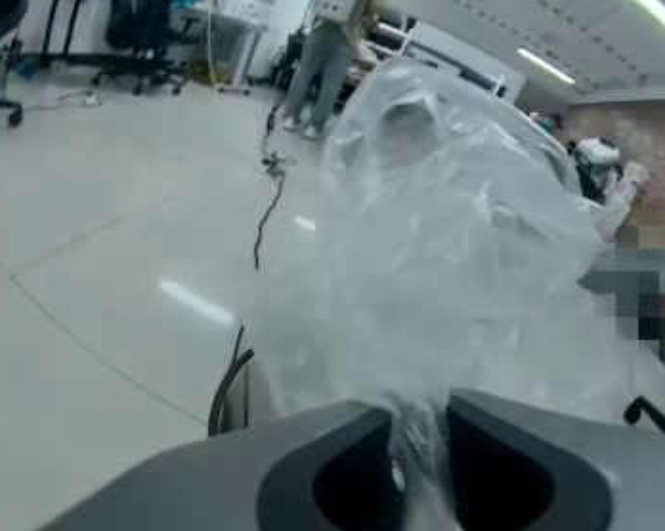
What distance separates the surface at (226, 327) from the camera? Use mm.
592 mm
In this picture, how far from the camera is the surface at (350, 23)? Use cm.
175.0 cm
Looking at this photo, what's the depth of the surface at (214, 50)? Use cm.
292.6 cm
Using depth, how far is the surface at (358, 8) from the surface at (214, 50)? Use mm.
2066 mm
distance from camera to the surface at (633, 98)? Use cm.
231.8 cm
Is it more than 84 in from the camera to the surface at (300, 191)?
no
